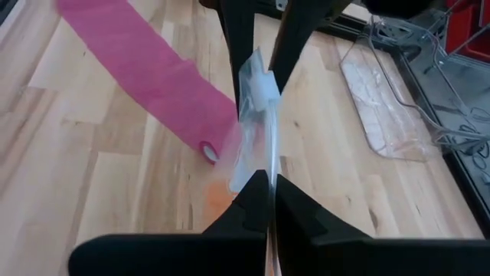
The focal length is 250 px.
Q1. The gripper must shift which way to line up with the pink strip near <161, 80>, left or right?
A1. Left

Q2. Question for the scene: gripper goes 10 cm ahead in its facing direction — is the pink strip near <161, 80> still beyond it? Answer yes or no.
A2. Yes

